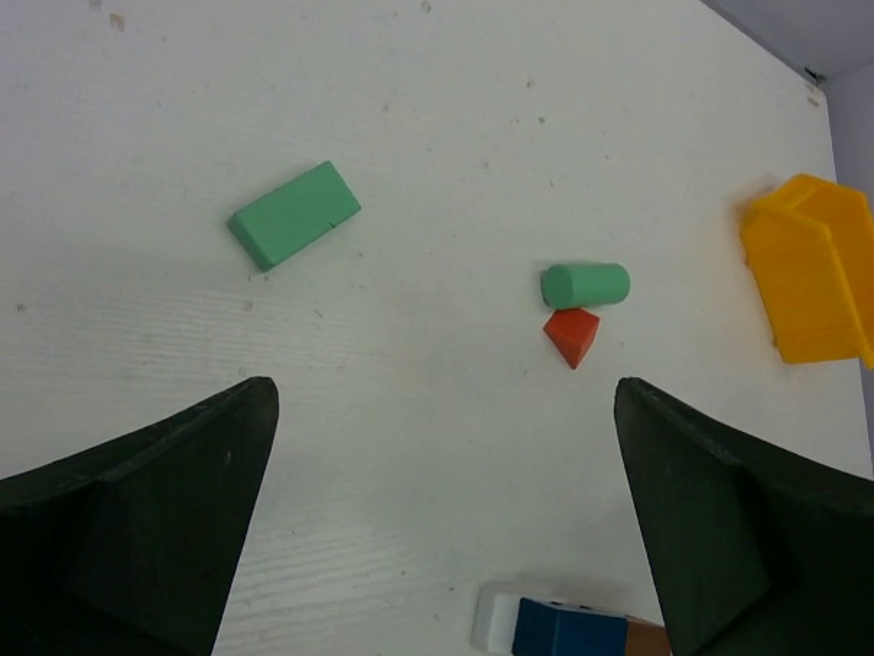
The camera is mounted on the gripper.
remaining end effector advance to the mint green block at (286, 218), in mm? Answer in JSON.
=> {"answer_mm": 135}
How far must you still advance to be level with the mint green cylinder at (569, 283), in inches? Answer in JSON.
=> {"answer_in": 7.1}
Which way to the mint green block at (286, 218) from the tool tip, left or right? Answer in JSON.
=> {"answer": "left"}
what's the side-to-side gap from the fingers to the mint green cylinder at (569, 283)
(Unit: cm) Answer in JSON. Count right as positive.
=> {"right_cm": 7.3}
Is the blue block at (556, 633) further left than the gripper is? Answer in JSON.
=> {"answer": false}
